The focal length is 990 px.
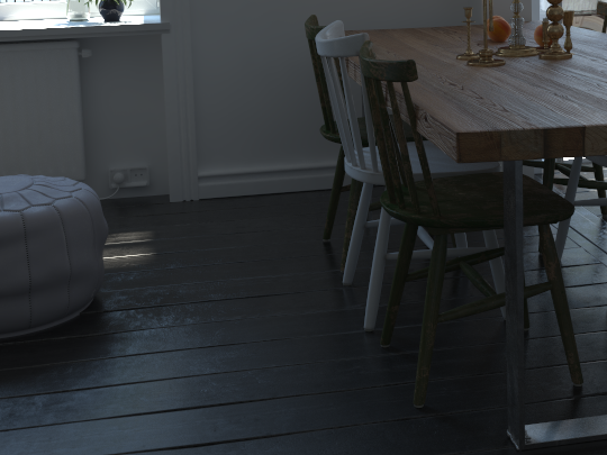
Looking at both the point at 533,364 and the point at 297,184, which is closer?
the point at 533,364

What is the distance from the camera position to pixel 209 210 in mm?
4166

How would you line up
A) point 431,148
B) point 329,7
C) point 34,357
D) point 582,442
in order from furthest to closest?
point 329,7, point 431,148, point 34,357, point 582,442

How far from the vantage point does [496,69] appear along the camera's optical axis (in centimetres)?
276

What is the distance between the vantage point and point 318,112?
432 centimetres

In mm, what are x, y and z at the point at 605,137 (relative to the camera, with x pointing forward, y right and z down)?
(1941, 600, -174)

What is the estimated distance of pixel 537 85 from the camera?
244 cm

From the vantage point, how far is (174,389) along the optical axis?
260 centimetres

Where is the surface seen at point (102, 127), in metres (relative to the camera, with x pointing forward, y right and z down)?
(4.33, -0.87, -0.43)

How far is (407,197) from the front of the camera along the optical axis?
252 cm

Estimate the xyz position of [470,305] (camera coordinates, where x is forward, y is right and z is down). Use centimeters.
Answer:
(241, 40, 18)

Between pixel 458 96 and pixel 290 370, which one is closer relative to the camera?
pixel 458 96

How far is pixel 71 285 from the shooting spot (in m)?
3.02

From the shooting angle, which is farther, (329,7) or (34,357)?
(329,7)

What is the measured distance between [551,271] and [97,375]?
46.8 inches

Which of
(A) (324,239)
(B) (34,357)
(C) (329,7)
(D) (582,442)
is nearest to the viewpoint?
(D) (582,442)

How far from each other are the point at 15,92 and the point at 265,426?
2.32 m

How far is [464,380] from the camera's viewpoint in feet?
8.35

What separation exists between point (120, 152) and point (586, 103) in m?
2.63

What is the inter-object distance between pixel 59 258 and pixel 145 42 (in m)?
1.56

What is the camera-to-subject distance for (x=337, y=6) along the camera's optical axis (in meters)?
4.20

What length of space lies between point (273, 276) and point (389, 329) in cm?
70

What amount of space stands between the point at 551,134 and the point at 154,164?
273 centimetres
